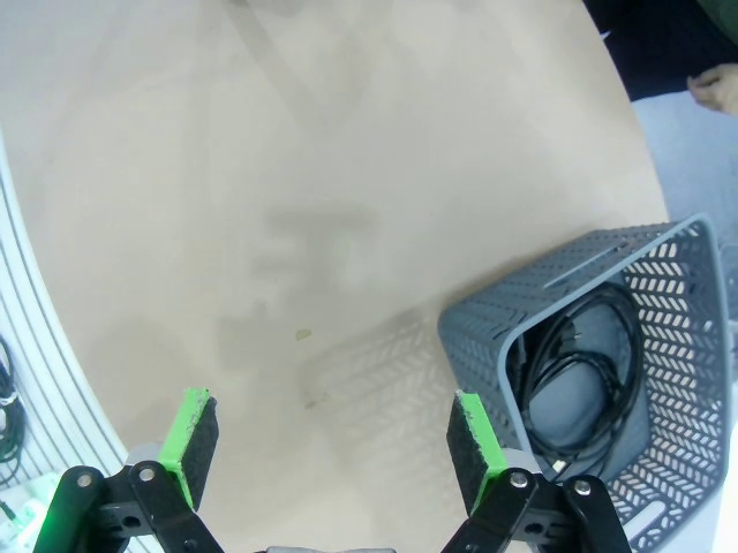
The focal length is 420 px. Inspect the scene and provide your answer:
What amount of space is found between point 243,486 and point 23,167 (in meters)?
0.343

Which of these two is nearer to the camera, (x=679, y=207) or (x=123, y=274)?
(x=123, y=274)

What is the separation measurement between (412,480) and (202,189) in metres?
0.306

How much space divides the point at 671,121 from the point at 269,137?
187.6 cm

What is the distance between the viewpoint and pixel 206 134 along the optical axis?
0.966 ft

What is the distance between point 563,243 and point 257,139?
0.920 feet

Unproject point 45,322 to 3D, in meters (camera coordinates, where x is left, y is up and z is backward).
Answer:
(0.275, -0.031, -0.280)

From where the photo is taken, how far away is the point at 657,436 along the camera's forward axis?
39.0 cm

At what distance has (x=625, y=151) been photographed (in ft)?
1.193

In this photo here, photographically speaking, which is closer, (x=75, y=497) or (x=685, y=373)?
(x=75, y=497)

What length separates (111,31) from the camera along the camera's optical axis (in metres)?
0.267

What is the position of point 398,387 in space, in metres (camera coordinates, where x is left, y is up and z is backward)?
(-0.024, -0.085, -0.340)

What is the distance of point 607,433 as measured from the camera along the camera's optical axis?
1.258 feet

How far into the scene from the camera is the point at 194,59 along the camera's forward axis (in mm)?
285

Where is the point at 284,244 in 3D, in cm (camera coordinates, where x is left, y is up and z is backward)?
(6.5, 3.1, -31.3)

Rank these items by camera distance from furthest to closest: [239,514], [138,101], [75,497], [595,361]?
[595,361], [239,514], [138,101], [75,497]

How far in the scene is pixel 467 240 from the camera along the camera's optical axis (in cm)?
34.0

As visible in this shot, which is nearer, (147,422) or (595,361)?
(147,422)

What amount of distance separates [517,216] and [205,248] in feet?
0.849

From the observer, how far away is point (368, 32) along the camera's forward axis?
308 millimetres

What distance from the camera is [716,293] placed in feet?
0.851

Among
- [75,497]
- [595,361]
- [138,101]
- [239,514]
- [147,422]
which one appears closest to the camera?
[75,497]

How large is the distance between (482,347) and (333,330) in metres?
0.124
